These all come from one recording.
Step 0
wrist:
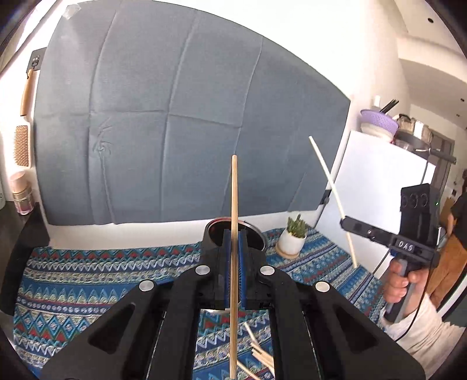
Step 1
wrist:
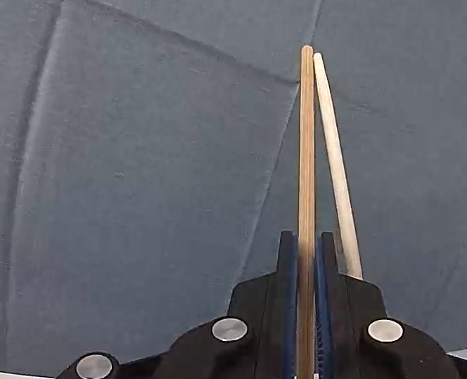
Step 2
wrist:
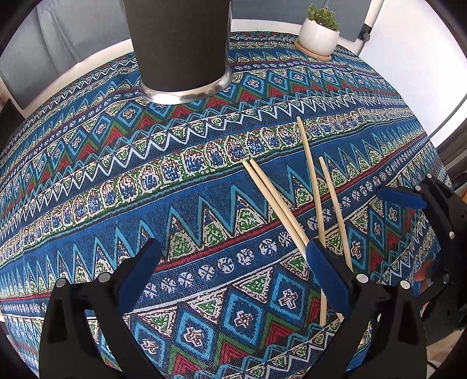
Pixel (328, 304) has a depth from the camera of 10 cm.
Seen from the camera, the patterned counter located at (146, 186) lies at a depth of 13 cm.
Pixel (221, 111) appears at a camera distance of 16 cm.
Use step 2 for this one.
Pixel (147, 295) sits 10 cm from the camera.
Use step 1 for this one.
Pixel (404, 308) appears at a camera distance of 52 cm.
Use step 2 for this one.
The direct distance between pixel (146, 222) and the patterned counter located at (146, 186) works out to 3 cm.
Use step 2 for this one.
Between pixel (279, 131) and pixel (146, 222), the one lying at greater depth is pixel (279, 131).
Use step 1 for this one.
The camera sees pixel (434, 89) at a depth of 44 cm.
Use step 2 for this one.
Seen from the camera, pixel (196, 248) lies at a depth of 12 cm.
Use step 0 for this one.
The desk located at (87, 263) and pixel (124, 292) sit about 12 cm from each other.
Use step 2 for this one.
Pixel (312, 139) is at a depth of 16 cm.
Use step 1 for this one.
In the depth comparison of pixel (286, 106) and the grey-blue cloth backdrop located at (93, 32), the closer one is the grey-blue cloth backdrop located at (93, 32).
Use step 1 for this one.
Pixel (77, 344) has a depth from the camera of 34 cm.
